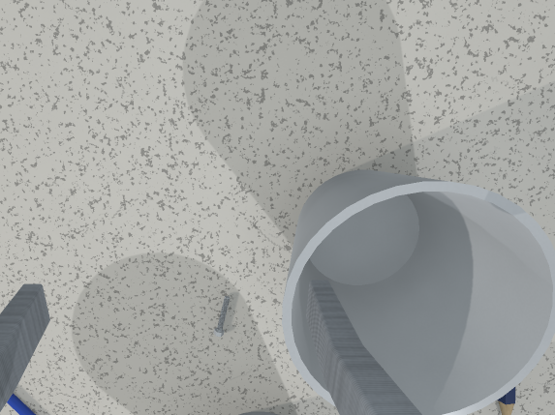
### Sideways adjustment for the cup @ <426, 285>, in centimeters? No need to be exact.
Relative to the jaws, the side-to-side position of the cup @ <426, 285> is 10 cm right.

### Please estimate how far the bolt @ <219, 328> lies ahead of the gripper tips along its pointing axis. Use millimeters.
Only counting the approach direction, the bolt @ <219, 328> is forward of the fingertip plane by 95 mm.

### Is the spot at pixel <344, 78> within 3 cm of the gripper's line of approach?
no

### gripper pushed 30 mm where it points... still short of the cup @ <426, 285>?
yes

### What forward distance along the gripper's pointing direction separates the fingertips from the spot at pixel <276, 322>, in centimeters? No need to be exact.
For the fingertips to be even with the spot at pixel <276, 322>, the arm must advance 10 cm.

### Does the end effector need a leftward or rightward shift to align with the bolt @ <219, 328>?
The lateral correction needed for the bolt @ <219, 328> is to the right.

